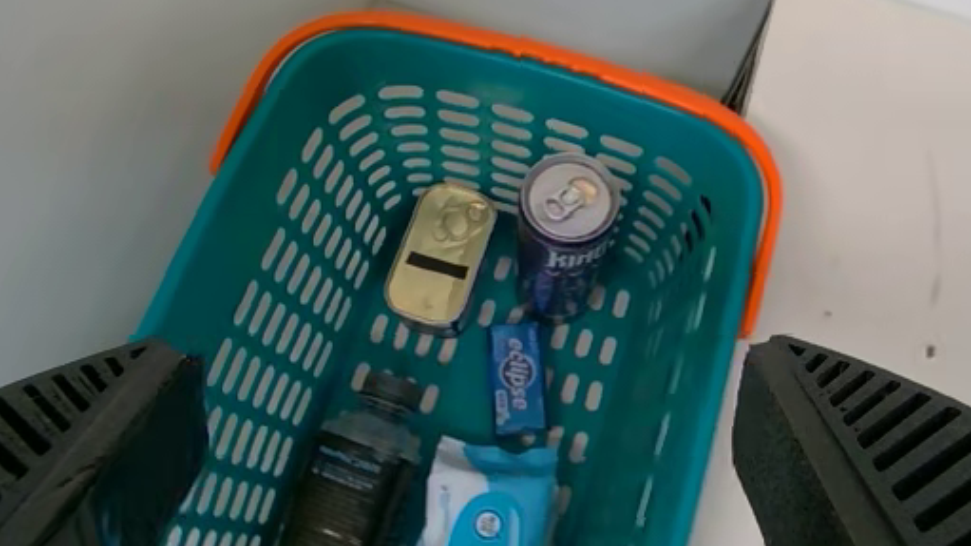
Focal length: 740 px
For the small blue pack at x=515, y=377, the width is 3 cm.
The true length of the flat gold tin at x=439, y=253, not its pixel size, is 10 cm.
The camera is separated from the dark bottle at x=341, y=514 by 43 cm.
Width-wise, the flat gold tin at x=439, y=253 comes in at 5 cm.
For the small blue pack at x=515, y=377 versus the basket at x=713, y=343, closer to the camera is the basket.
Measured along its longest side, the small blue pack at x=515, y=377 is about 7 cm.
Comparing the flat gold tin at x=439, y=253 and the can at x=565, y=238, the more distant object is the flat gold tin.
